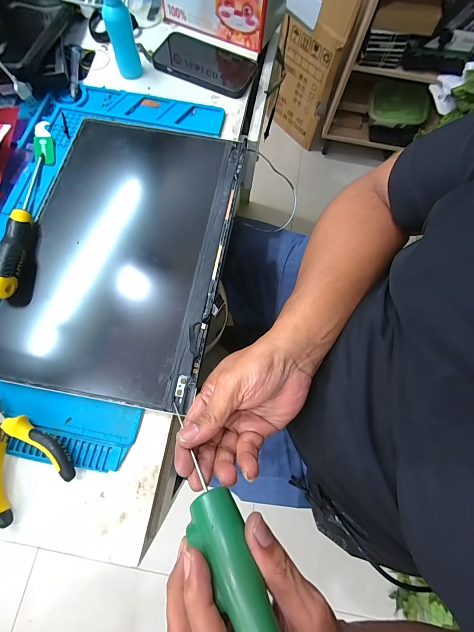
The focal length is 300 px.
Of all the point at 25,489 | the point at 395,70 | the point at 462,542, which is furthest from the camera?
the point at 395,70

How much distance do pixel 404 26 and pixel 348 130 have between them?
37.7 cm

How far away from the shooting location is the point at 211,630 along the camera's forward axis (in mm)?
166

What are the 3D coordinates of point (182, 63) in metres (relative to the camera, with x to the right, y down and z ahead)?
(-0.101, -0.459, 0.549)

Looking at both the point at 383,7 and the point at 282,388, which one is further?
the point at 383,7

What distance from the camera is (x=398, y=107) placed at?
1172mm

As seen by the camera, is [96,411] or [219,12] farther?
[219,12]

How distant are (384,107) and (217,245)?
1226mm

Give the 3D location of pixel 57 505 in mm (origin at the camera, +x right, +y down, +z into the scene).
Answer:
(-164, 173, 262)

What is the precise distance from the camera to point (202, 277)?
0.337 m

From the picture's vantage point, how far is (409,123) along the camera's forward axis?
119.2cm

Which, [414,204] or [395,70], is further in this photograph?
[395,70]

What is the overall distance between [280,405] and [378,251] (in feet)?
0.625

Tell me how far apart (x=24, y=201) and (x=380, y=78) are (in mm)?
1266

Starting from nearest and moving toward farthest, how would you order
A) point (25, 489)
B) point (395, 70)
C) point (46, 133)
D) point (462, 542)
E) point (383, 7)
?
point (462, 542)
point (25, 489)
point (46, 133)
point (383, 7)
point (395, 70)

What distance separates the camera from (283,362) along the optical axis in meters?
0.270

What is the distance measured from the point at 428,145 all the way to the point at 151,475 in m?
0.414

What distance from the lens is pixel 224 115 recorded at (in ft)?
1.410

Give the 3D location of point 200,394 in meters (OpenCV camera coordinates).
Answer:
(-0.037, 0.078, 0.292)

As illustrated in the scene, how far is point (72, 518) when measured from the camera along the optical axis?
10.20 inches

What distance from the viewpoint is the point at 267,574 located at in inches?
7.46

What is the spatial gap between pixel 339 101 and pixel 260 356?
132.9 cm

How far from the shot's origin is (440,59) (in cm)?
100.9
